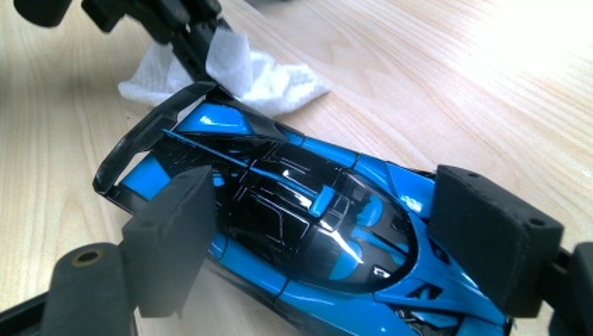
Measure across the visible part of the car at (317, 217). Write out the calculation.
Real size ≈ 6.4 cm
Edge pixels: (278, 311), (346, 148)
Size in the image = √((346 - 278)² + (311 - 148)²) = 177 px
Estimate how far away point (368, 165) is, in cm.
11.6
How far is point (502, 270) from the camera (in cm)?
6.2
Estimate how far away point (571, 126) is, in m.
0.147
